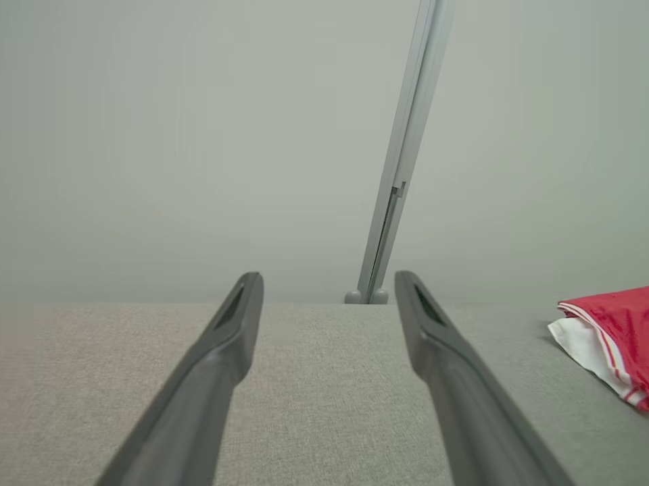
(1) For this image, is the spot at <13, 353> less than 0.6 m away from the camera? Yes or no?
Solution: Yes
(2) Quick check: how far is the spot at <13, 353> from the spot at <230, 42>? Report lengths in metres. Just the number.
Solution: 0.490
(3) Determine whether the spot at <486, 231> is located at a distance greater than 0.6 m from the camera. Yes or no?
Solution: Yes
